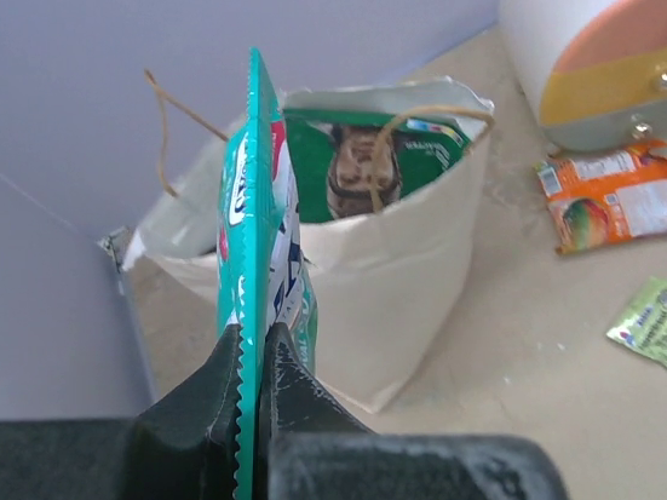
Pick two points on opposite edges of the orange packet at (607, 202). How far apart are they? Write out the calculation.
True size ~ 10.7 cm
Edges: (599, 156), (614, 242)
Apparent size = sqrt((614 - 599)**2 + (242 - 156)**2) = 87 px
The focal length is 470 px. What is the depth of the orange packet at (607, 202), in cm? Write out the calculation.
Depth = focal length * true size / apparent size = 470 * 10.7 / 87 = 57.8 cm
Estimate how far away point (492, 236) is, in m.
0.606
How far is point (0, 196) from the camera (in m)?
0.613
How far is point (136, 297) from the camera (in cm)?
73.4
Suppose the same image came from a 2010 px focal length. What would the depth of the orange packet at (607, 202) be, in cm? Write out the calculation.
Depth = focal length * true size / apparent size = 2010 * 10.7 / 87 = 247.2 cm
